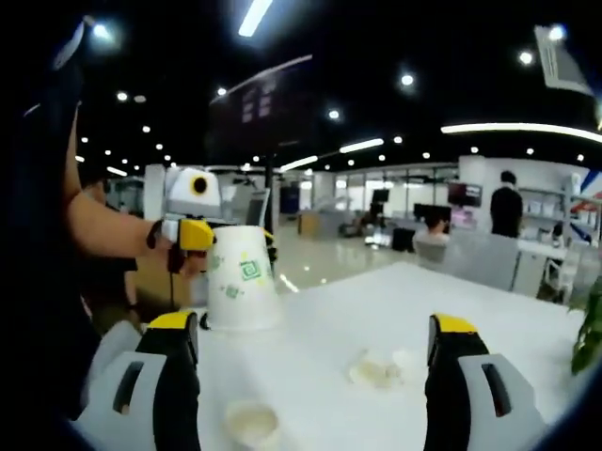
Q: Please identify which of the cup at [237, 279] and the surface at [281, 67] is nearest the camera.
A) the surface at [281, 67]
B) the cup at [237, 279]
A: B)
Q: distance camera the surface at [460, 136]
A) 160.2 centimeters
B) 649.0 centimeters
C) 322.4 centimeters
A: C)
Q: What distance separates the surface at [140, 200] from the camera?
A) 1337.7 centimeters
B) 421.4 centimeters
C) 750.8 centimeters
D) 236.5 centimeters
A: B)
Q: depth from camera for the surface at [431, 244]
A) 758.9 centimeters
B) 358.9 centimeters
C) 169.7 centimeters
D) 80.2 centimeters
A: C)
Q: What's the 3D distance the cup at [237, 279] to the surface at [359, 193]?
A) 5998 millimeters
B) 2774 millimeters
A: A)
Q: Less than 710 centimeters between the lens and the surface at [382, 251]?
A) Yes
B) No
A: A)
